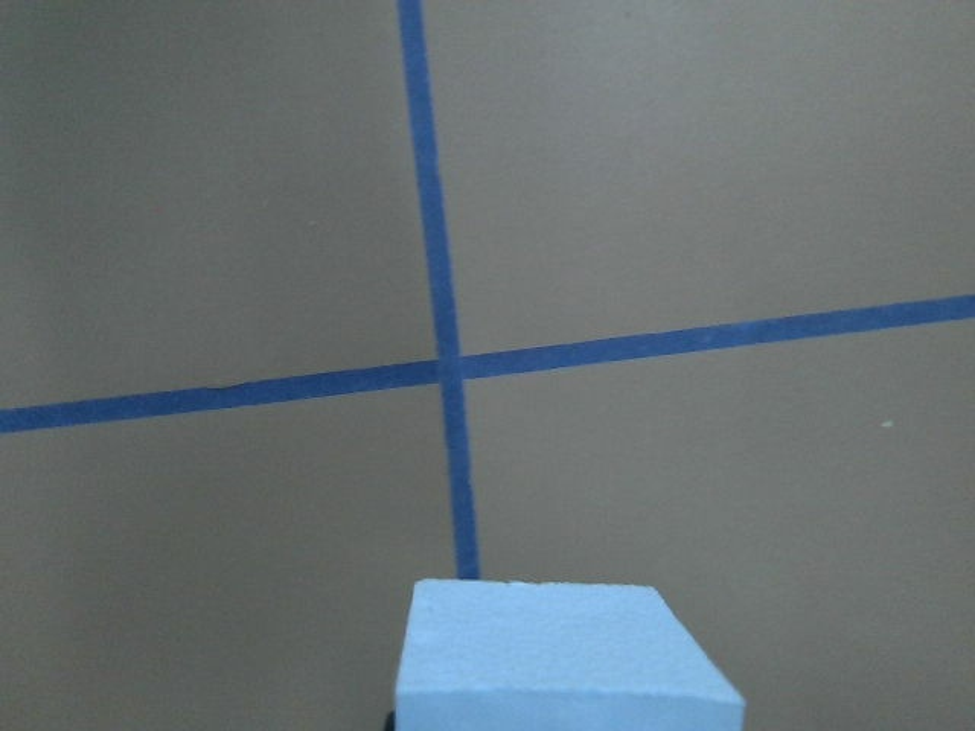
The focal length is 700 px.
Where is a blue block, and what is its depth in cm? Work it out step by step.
Location: (498, 655)
Endpoints: (402, 655), (704, 655)
Apparent span = 704 - 402 = 302 px
Actual span: about 5.3 cm
Distance from the camera = focal length * actual span / apparent span = 700 * 5.3 / 302 = 12.3 cm
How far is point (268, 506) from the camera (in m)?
0.296
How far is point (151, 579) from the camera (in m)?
0.296
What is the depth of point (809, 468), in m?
0.295
